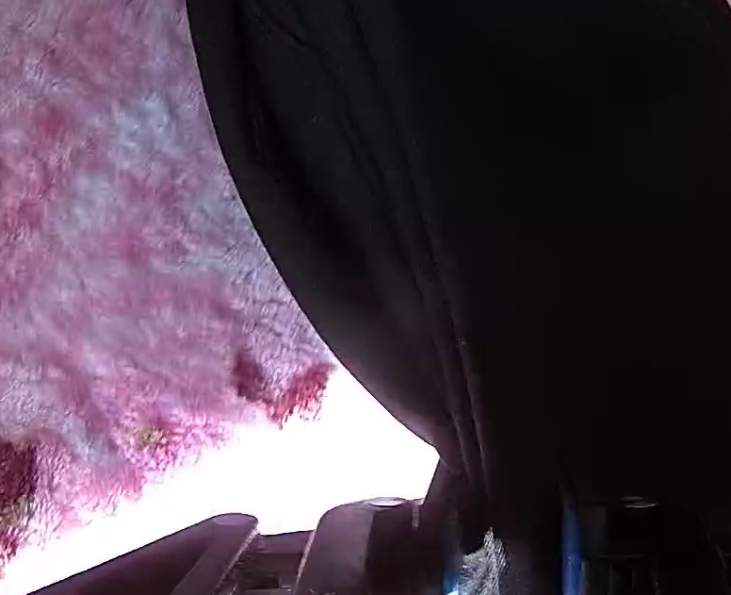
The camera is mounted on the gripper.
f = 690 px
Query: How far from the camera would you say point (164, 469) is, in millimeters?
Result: 160 mm
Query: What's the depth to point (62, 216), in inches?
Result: 6.7 in
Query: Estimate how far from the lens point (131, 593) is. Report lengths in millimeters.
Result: 77 mm
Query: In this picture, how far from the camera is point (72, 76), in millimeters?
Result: 187 mm
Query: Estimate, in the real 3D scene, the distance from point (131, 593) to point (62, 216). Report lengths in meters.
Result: 0.119 m
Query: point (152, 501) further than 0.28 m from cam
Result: No
